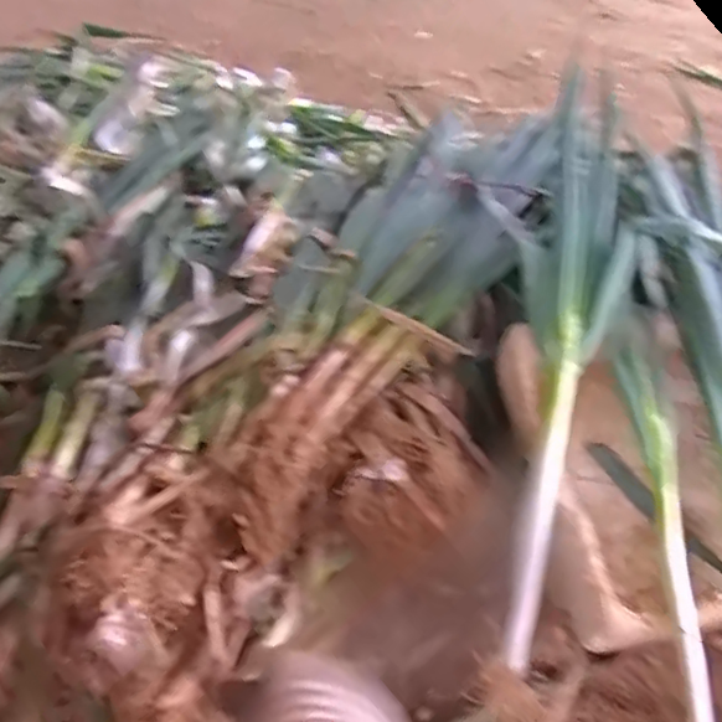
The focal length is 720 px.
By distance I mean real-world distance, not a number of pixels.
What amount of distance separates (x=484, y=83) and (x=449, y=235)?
111.8 centimetres

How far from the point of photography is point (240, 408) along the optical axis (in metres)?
0.98

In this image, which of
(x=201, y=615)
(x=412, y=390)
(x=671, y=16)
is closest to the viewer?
(x=201, y=615)

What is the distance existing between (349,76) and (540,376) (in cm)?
157.1

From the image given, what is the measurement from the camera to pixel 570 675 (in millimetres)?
812

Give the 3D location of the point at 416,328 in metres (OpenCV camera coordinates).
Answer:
(0.077, -0.046, 1.015)

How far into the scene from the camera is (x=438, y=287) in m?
1.05

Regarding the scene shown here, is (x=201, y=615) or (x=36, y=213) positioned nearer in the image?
(x=201, y=615)

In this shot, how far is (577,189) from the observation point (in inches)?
35.86

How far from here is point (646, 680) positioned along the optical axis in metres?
0.84

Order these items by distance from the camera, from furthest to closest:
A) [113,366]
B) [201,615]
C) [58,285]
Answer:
[58,285] > [113,366] > [201,615]

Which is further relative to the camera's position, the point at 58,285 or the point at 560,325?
the point at 58,285

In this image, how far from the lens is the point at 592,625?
29.58 inches

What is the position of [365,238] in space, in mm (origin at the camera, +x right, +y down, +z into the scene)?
(7, -193, 1145)

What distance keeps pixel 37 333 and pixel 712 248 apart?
44.26 inches

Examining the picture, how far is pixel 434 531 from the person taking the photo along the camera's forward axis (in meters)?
0.86

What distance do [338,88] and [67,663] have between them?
1.81m

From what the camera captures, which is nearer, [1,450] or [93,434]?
[93,434]

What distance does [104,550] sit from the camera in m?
0.85

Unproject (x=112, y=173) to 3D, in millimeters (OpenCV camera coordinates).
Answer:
(-532, -402, 1548)

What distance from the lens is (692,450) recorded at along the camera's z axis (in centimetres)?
87.8

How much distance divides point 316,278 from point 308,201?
0.881 ft

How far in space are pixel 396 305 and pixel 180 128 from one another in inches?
29.31
